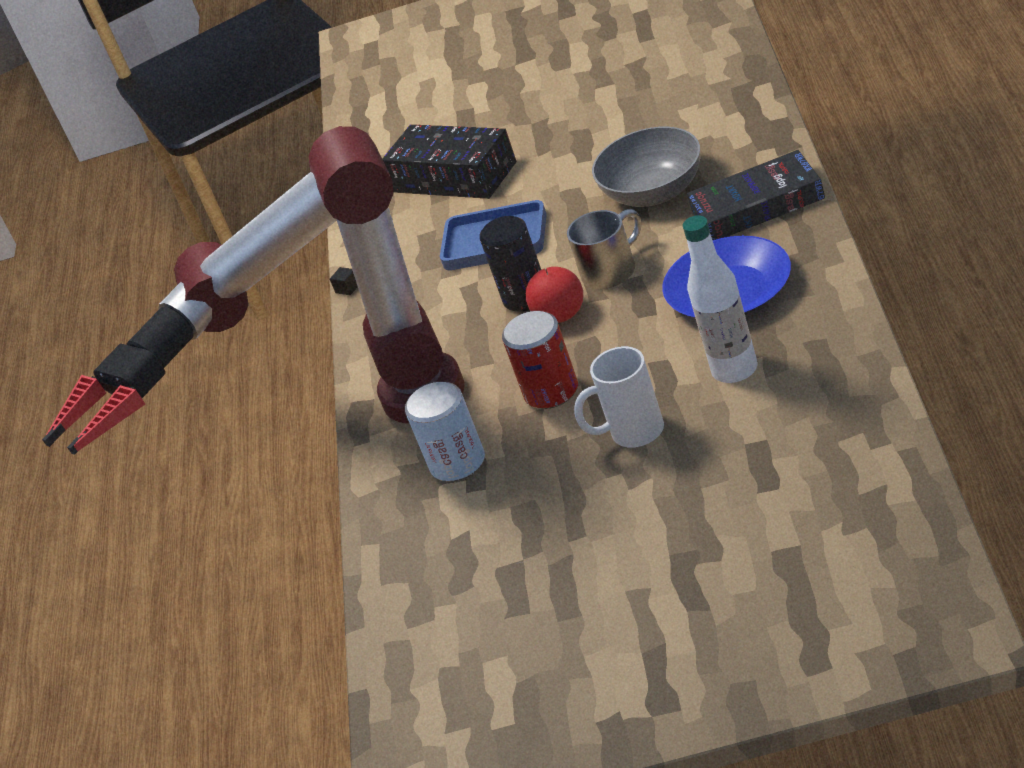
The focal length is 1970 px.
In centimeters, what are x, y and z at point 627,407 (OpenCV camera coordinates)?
(14.1, 2.9, 239.5)

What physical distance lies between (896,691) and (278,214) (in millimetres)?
977

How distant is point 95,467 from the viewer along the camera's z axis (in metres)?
3.970

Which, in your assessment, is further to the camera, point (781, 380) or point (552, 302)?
point (552, 302)

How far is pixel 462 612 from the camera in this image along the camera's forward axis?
2.302m

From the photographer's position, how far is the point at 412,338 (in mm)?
2516

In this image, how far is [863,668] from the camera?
2071 mm

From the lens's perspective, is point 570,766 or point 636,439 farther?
point 636,439

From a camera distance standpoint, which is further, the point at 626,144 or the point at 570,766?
the point at 626,144

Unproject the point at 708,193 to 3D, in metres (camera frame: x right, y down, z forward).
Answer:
(0.274, -0.266, 2.744)

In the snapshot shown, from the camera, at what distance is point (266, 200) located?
14.992 feet

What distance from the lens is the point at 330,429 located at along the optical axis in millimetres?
3849

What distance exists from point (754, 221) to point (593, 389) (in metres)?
0.453

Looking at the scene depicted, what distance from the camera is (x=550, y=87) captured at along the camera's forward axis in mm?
3147

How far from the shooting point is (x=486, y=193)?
294.5cm

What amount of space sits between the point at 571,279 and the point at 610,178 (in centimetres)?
28.3

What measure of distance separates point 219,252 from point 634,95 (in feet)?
2.600
